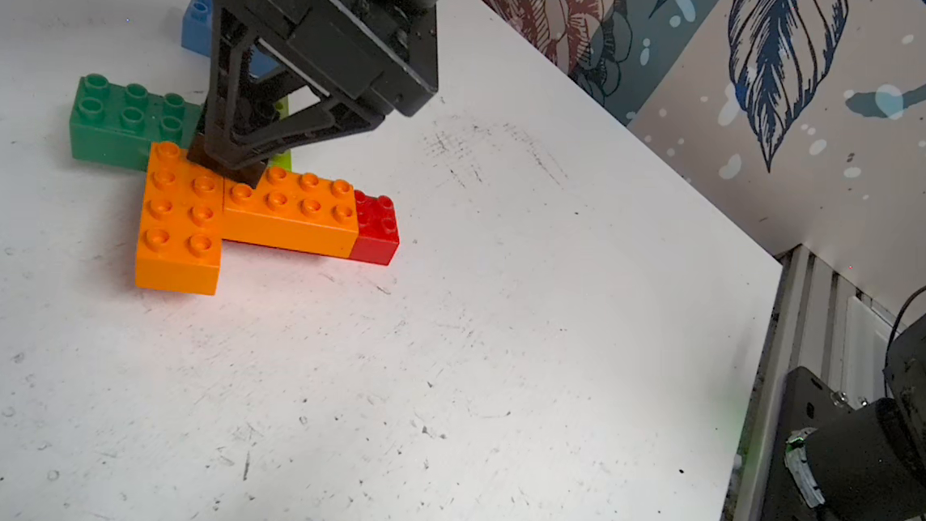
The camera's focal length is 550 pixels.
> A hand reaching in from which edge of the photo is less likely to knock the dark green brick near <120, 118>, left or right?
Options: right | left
right
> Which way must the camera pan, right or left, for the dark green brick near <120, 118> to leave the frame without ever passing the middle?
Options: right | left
right
